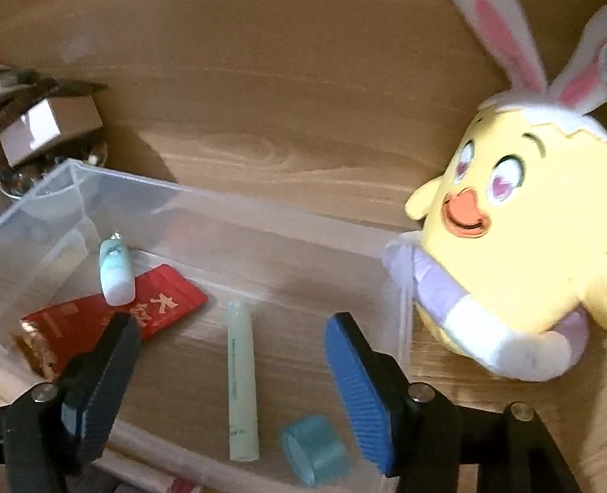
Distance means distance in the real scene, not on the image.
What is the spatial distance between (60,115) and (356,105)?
24.5 centimetres

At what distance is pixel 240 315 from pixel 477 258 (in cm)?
15.3

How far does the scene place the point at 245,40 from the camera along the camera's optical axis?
253mm

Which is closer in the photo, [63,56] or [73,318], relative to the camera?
[73,318]

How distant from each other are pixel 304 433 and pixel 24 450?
0.460 ft

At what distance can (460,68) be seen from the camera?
0.250 meters

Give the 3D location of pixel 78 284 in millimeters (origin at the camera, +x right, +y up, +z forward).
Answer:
(-173, -32, 247)

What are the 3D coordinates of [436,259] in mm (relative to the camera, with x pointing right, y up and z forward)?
(84, -9, 220)

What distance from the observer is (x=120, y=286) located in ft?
0.752

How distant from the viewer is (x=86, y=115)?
276 mm

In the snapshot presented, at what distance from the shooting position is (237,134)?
30.8 centimetres

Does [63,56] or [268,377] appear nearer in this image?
[268,377]

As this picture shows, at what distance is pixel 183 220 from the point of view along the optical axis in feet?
0.819

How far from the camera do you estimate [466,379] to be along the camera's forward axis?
0.787 ft

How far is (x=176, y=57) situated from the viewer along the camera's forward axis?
0.263 m

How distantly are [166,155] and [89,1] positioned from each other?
0.168 meters

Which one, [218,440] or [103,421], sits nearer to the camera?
[103,421]

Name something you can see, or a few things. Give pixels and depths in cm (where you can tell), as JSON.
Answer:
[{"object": "red packet", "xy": [84, 324], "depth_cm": 19.8}, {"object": "pale green tube", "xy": [242, 393], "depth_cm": 19.8}, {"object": "clear plastic bin", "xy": [27, 220]}, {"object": "blue tape roll", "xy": [313, 449], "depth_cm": 15.8}]
